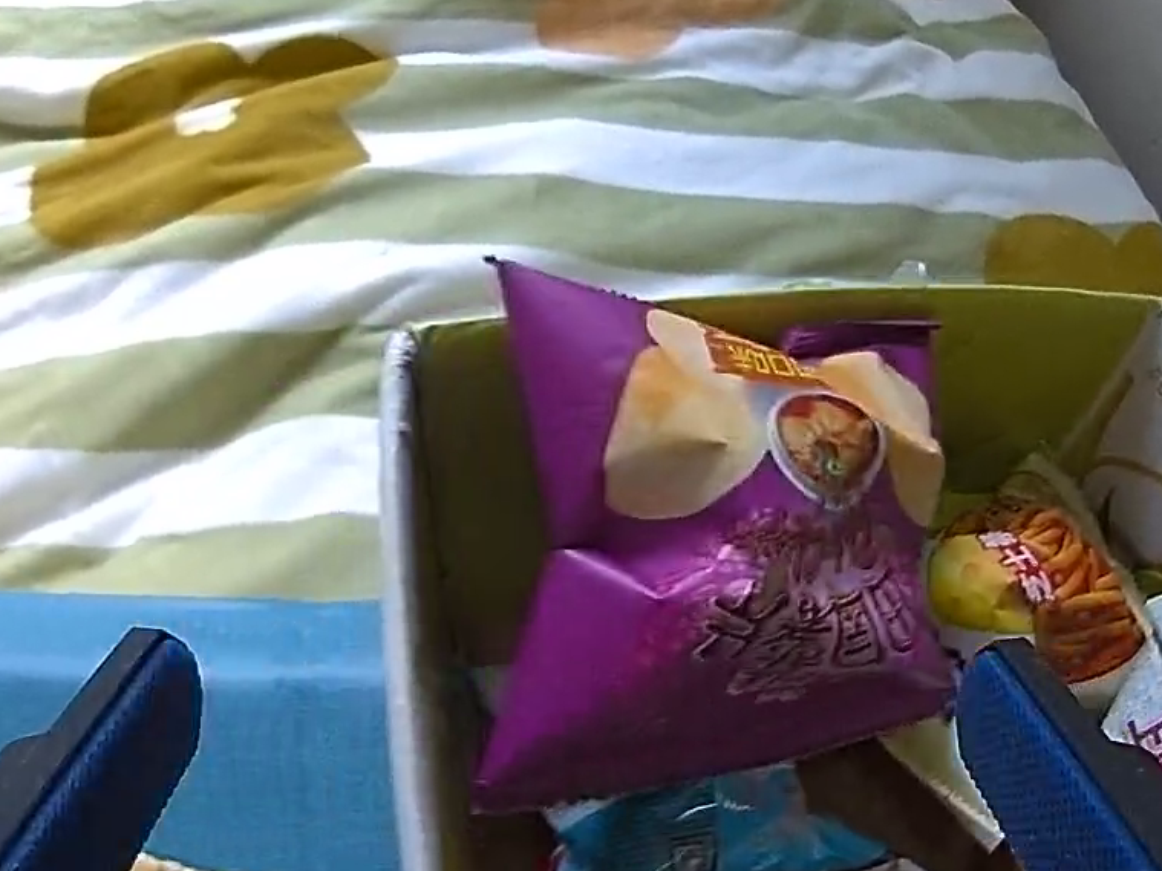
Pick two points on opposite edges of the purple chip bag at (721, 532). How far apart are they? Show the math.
Physical size ≈ 9.5 cm
Edge pixels: (711, 774), (731, 335)
Size in the image = sqrt((731 - 711)^2 + (774 - 335)^2) = 439 px
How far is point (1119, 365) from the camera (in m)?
0.266
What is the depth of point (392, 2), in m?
0.712
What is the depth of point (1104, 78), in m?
0.909
